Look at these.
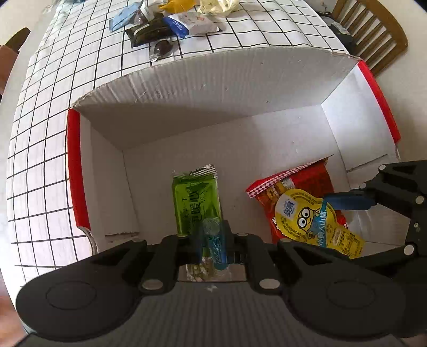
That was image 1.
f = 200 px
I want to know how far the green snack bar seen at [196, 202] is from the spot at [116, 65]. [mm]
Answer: 247 mm
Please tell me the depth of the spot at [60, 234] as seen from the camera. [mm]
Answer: 202 mm
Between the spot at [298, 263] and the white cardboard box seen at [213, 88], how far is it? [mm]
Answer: 152 mm
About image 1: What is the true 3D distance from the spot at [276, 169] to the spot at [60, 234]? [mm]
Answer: 288 mm
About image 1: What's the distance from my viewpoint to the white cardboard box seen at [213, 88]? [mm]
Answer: 164 mm
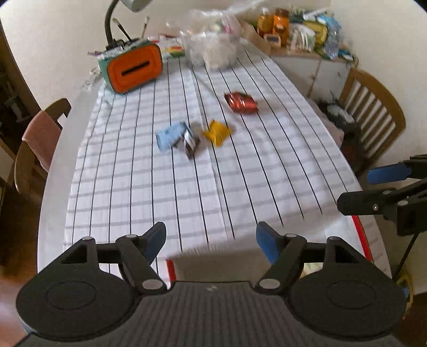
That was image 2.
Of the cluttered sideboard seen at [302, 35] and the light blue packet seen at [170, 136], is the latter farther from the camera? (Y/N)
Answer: N
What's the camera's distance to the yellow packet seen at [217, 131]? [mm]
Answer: 448 mm
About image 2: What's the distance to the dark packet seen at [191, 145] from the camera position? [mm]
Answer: 416 mm
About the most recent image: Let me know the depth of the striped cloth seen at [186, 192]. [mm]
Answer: 390 mm
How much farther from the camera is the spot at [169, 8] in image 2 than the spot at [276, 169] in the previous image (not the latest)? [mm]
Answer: 462 mm
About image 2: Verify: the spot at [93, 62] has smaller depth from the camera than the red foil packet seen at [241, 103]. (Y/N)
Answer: N
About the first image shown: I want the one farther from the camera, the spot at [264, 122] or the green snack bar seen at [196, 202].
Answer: The spot at [264, 122]
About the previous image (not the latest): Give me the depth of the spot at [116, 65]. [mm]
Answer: 250 mm
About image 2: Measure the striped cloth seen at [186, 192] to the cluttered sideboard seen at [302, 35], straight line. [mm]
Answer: 840 mm
